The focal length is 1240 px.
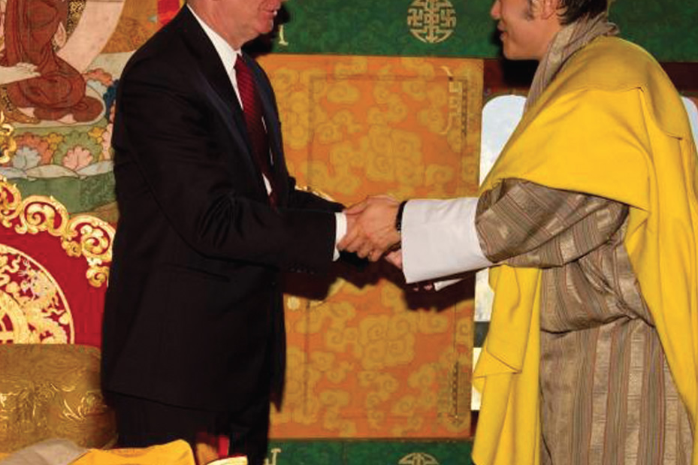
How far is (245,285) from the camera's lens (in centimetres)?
299

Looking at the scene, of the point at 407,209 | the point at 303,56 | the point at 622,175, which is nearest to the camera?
the point at 622,175

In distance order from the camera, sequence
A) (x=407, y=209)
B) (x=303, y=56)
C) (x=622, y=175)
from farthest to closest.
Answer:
(x=303, y=56), (x=407, y=209), (x=622, y=175)

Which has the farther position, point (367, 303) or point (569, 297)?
point (367, 303)

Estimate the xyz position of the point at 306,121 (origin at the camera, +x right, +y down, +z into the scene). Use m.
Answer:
(-0.14, -0.36, 4.05)

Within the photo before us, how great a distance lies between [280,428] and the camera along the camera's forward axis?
416 centimetres

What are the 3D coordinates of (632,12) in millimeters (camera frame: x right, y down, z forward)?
(964, -752, 4303)

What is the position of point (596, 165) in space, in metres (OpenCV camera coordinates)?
(0.51, -0.14, 2.61)

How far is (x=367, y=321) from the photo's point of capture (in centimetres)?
417

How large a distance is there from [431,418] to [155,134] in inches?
68.1

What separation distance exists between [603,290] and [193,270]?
942 mm

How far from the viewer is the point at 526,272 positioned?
9.34ft

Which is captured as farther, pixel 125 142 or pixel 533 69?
pixel 533 69

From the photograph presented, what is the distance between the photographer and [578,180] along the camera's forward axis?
2616 millimetres

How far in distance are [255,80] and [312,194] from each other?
0.44 m

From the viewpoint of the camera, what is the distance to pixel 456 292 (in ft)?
13.8

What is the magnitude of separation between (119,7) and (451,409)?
1.73 metres

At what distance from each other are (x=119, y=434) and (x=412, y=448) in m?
1.45

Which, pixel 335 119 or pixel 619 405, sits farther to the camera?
pixel 335 119

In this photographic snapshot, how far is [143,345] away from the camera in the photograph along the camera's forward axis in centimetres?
289

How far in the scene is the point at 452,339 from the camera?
4208mm

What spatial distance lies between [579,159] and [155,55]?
3.46ft

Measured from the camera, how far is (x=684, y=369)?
2.63 meters
